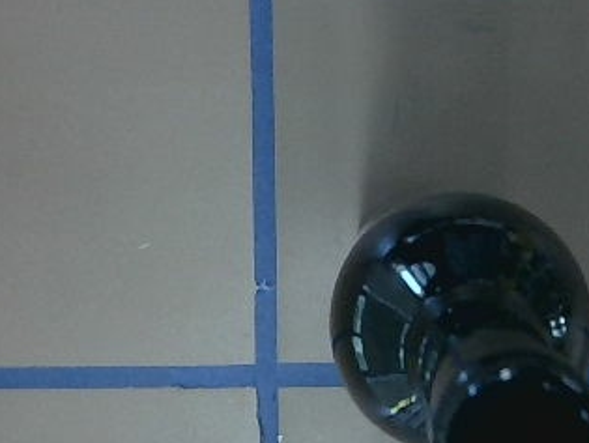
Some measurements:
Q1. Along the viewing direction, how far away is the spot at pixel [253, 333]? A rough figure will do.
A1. Its depth is about 39 centimeters.

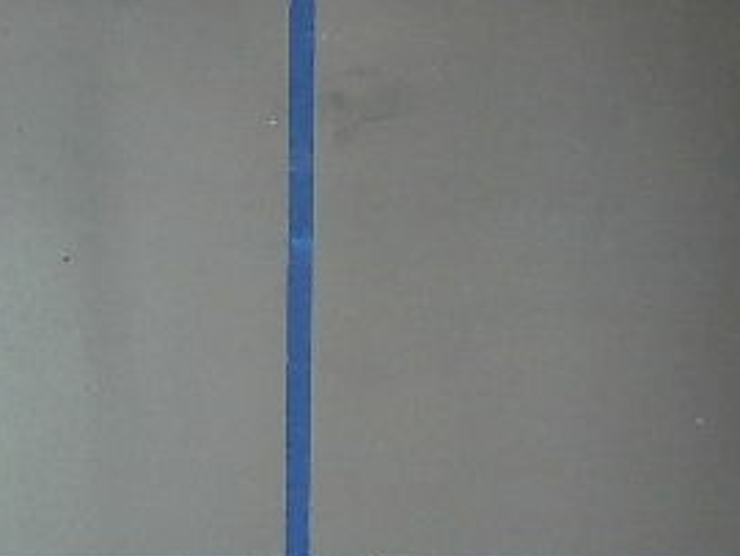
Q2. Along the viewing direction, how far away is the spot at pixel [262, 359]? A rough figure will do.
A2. Its depth is about 51 centimeters.

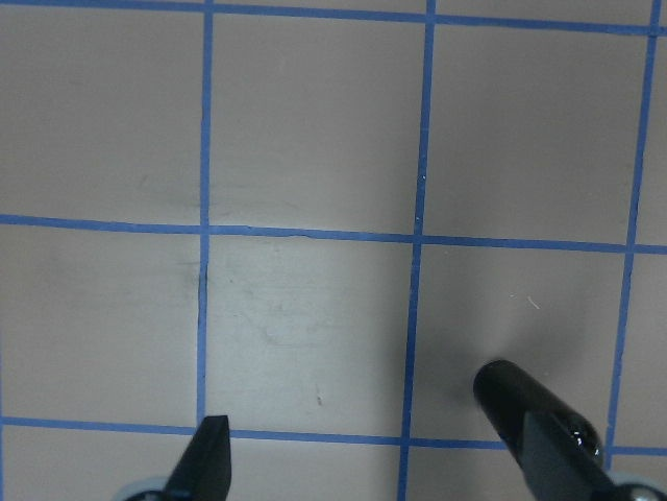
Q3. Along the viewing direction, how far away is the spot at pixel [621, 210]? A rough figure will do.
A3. Its depth is about 54 centimeters.

